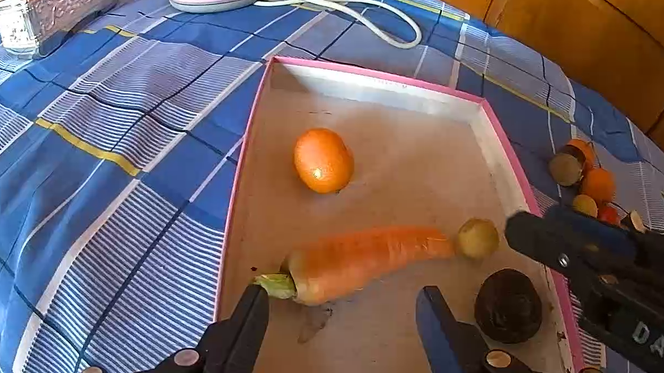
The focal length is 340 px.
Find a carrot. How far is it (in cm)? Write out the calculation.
Location: (338, 265)
Opposite edges: (343, 234), (362, 287)
Apparent size = sqrt((362 - 343)^2 + (287 - 234)^2) = 56 px
Physical size: about 2.6 cm
Depth = focal length * physical size / apparent size = 340 * 2.6 / 56 = 15.8 cm
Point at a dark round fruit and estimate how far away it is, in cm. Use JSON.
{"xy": [507, 305], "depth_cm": 16.1}
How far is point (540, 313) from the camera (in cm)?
16.4
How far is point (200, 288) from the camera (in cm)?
16.4
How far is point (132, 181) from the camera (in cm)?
18.6
